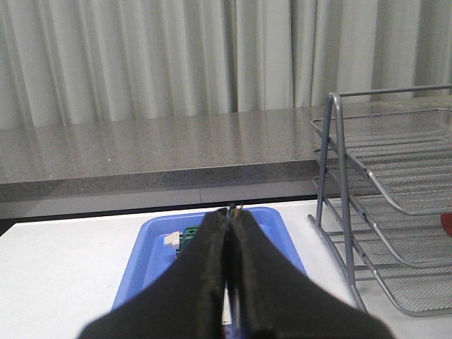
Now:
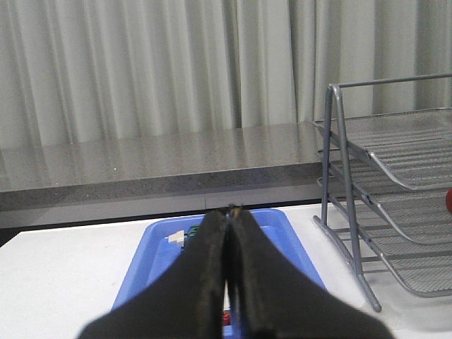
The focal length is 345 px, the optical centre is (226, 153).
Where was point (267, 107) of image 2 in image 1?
[264, 92]
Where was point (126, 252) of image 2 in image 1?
[121, 250]
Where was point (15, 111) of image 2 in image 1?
[5, 91]
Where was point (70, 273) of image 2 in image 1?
[66, 272]
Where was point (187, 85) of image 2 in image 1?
[183, 68]
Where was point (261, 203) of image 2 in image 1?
[256, 198]
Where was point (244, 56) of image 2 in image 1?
[241, 39]
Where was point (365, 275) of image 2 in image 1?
[357, 283]
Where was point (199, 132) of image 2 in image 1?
[194, 116]
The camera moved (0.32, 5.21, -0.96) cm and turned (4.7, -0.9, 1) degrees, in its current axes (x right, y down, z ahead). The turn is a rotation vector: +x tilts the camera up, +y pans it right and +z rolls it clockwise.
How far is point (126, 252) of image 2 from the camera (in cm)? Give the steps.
Match in image 1: (121, 250)
Lens distortion: small
Without the rotation = (121, 250) rotated by (-4.7, 0.9, -1) degrees = (126, 283)
Disparity in y = 283 - 252 = 31 px
Pixels from centre = 283 - 153 = 130 px
Depth = (focal length · move down - pixels from centre · move ahead) / disparity = (345 · 5.21 - 130 · (-0.96)) / 31 = (1797.45 - (-124.8)) / 31 = 1922.25 / 31 = 62.0 cm
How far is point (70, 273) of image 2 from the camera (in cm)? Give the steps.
Match in image 1: (66, 272)
Lens distortion: small
Without the rotation = (66, 272) rotated by (-4.7, 0.9, -1) degrees = (70, 307)
Disparity in y = 307 - 273 = 34 px
Pixels from centre = 307 - 153 = 154 px
Depth = (focal length · move down - pixels from centre · move ahead) / disparity = (345 · 5.21 - 154 · (-0.96)) / 34 = (1797.45 - (-147.84)) / 34 = 1945.29 / 34 = 57.2 cm
